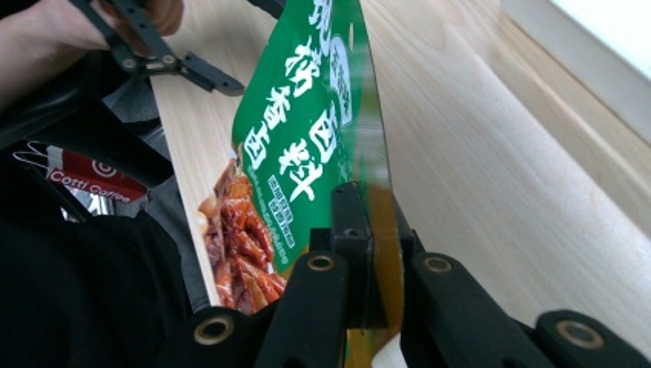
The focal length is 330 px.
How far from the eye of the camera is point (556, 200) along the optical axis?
0.583 feet

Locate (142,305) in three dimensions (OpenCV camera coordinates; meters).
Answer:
(-0.178, 0.119, 0.323)

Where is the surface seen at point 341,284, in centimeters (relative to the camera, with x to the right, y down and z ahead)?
(0.3, 1.9, 6.4)

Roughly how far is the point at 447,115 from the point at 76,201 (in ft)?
4.642

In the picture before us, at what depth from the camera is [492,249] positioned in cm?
18.3

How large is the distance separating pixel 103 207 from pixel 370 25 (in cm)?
140.5

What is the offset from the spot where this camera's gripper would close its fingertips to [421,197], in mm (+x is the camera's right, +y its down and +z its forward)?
(51, 2, 95)

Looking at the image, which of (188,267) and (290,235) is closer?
(290,235)

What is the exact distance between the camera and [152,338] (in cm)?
31.3

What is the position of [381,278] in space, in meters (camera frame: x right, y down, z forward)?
(0.013, 0.021, 0.075)

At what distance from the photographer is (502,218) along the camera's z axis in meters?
0.186

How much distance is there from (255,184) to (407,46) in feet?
0.488

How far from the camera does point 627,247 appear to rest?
16.1cm

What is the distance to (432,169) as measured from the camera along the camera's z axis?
0.209 meters

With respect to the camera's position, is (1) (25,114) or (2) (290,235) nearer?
(2) (290,235)

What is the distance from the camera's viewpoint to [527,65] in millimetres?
203

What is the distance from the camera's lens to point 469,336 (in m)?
0.051

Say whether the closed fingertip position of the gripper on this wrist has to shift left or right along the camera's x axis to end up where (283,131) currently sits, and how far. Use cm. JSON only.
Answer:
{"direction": "left", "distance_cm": 3.0}

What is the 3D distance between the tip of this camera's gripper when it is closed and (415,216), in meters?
0.105

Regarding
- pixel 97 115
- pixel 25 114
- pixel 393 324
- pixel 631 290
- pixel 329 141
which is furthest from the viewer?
pixel 97 115

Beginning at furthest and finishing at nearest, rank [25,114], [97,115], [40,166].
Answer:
[40,166]
[97,115]
[25,114]

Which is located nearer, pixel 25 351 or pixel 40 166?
pixel 25 351

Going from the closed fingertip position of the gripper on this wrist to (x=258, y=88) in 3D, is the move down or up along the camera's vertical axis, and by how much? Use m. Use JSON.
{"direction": "up", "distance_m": 0.059}

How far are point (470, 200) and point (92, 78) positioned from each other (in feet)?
1.245

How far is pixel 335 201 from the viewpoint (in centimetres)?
9.4

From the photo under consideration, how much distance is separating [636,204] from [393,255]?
0.168 metres

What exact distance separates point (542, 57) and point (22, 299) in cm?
44.2
